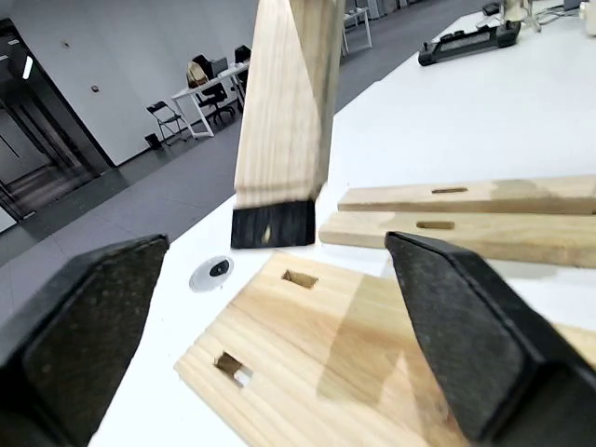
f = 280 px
Input: Is distance camera to the spot at pixel column 440, row 204 smaller than 0.5 metres? Return a boolean.
Output: True
Input: Is distance camera to the spot at pixel column 356, row 411 smaller than 0.24 metres? Return a boolean.
Output: True
Input: Is distance camera to the spot at pixel column 506, row 250 smaller than 0.38 metres? Return a boolean.
Output: True
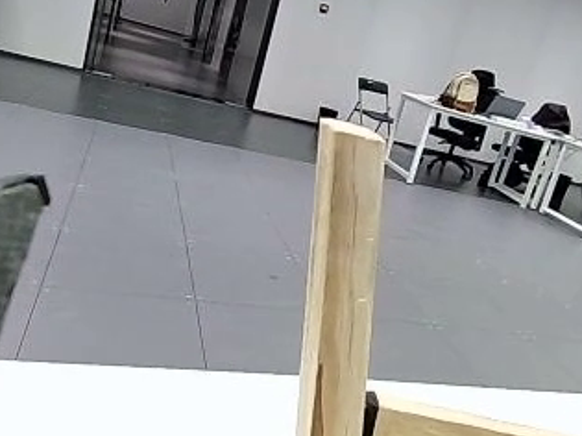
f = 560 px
Input: Is distance camera to the spot at pixel column 122, row 429 smaller than 0.2 metres? Return a boolean.
Output: False
Input: Is distance camera to the spot at pixel column 163, row 283 smaller than 4 metres? Return a boolean.
Output: True
Input: Is distance camera to the spot at pixel column 174, row 433 smaller than 0.26 metres? Return a boolean.
Output: False
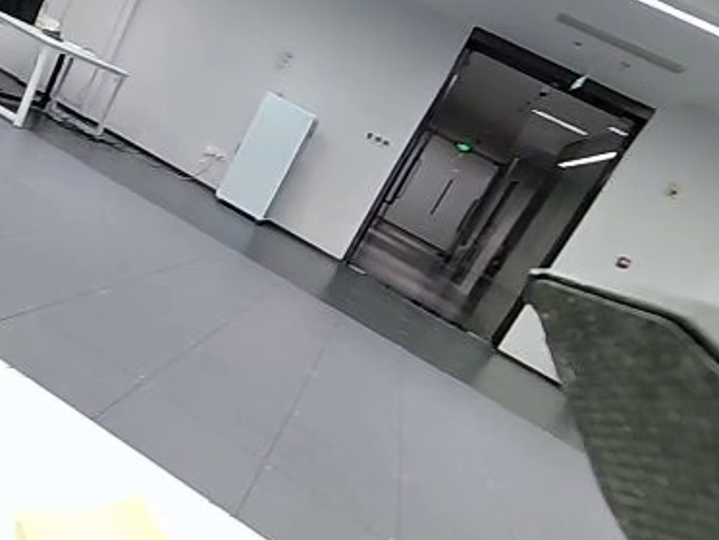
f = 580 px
Input: Is distance camera to the spot at pixel column 665, row 359 smaller than 0.1 metres? Return a boolean.
Output: True
Input: Is distance camera to the spot at pixel column 540, row 278 smaller than 0.04 metres? Return a boolean.
Output: False
Input: Is distance camera to the spot at pixel column 577, row 342 smaller than 0.2 metres? Return a boolean.
Output: True
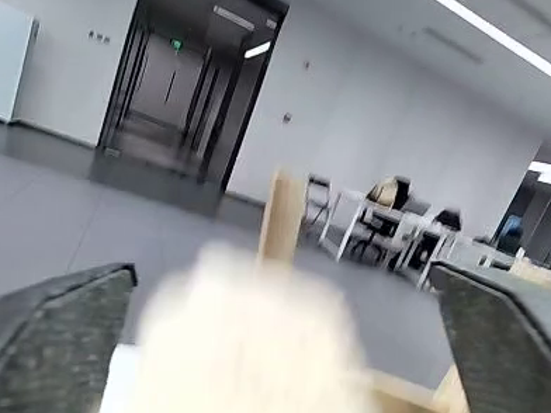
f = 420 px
Input: Is distance camera to the spot at pixel column 31, row 344 smaller than 0.051 metres? Return a boolean.
Output: False
Input: Is distance camera to the spot at pixel column 51, row 364 smaller than 0.03 metres? Return a boolean.
Output: False
Input: Is distance camera to the spot at pixel column 494, row 389 smaller than 0.047 metres? Return a boolean.
Output: False
